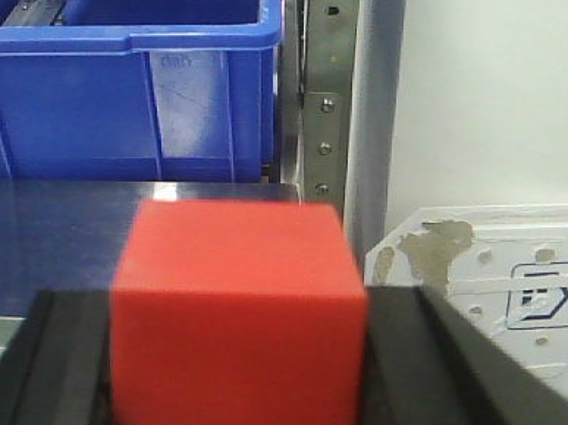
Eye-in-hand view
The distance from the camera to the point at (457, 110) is 79.2cm.
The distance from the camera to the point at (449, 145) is 81.5cm.
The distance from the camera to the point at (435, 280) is 89.8cm.
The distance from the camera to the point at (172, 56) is 54.4cm.
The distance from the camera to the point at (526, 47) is 75.5cm.
